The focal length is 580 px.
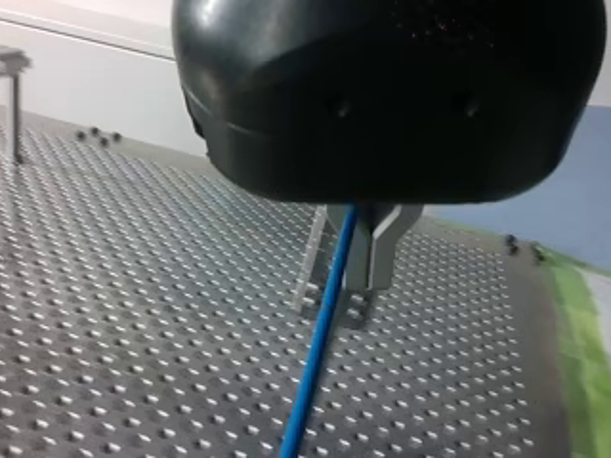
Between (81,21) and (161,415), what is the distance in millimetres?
1170

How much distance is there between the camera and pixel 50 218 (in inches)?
20.30

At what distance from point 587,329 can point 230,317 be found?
0.323 m

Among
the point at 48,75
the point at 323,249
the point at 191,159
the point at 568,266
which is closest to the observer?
the point at 323,249

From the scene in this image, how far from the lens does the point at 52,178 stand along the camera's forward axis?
0.596 metres

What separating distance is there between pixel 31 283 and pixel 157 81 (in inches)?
34.76

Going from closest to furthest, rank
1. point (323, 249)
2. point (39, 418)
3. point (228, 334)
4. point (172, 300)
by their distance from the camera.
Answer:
1. point (323, 249)
2. point (39, 418)
3. point (228, 334)
4. point (172, 300)

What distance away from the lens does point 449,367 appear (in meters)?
0.416

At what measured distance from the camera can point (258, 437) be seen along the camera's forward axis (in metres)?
0.316

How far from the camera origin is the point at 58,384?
332 millimetres

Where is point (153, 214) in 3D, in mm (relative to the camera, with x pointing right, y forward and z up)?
(-146, 564, 14)

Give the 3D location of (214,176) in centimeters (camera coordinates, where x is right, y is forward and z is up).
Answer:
(-10.7, 69.4, 6.2)

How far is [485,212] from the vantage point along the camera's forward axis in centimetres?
79.0

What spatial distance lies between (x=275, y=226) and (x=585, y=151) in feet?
1.932

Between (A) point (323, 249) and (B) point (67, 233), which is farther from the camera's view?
(B) point (67, 233)

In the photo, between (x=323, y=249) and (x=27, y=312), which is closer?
(x=323, y=249)

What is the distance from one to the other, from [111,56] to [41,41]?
0.158m

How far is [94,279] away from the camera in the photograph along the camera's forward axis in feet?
1.431

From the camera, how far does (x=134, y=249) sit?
0.492 m

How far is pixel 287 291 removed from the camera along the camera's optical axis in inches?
18.69

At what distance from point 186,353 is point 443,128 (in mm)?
322

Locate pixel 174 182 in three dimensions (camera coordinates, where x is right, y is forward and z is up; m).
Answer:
(-0.145, 0.652, 0.052)

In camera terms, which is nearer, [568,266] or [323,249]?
[323,249]
